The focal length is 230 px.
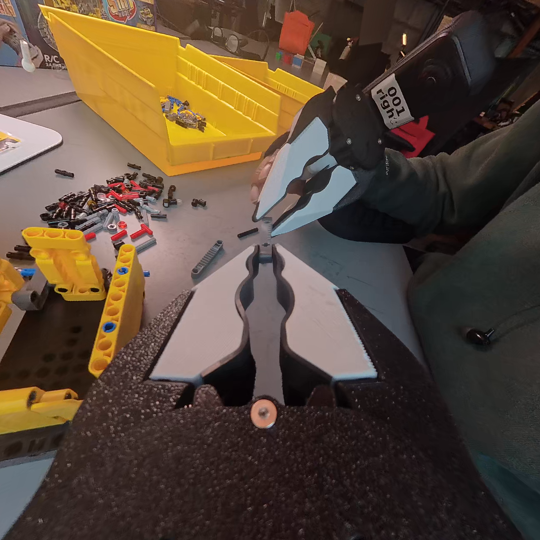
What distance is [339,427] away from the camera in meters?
0.050

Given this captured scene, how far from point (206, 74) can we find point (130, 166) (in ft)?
0.883

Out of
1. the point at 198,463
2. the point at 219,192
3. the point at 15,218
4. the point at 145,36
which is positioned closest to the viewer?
the point at 198,463

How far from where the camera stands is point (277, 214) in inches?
12.98

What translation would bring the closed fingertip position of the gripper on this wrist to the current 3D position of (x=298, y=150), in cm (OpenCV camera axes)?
(2.2, -8.0, 2.6)

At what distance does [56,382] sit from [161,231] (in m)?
0.159

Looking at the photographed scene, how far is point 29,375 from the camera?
0.391 feet

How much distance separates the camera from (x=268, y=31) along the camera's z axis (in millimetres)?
3562

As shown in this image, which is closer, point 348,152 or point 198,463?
point 198,463

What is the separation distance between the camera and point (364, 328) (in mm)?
79

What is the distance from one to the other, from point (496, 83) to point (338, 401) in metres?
1.335

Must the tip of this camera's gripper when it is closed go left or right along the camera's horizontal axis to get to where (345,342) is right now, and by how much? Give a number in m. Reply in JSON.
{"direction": "right", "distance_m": 0.025}

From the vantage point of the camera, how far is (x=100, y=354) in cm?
9.3

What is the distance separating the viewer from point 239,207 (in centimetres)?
31.2

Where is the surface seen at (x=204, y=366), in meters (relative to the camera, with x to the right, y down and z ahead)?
(-0.019, 0.028, 0.066)

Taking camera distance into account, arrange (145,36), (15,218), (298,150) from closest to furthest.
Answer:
(298,150)
(15,218)
(145,36)

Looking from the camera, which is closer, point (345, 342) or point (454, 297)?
point (345, 342)

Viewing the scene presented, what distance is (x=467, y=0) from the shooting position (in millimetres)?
3769

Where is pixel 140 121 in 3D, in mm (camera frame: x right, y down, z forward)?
(-162, -186, 284)

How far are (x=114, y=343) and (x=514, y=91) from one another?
6.288 m

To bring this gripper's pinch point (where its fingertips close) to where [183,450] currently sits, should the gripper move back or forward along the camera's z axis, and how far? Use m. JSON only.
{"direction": "back", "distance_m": 0.107}

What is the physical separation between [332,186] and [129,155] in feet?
0.968

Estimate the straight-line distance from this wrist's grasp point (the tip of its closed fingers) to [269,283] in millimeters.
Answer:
90

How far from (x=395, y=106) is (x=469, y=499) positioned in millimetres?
248

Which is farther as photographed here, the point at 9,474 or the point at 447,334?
the point at 447,334

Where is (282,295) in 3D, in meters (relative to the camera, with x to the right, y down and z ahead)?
(0.006, 0.012, 0.109)

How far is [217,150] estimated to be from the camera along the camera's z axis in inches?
12.51
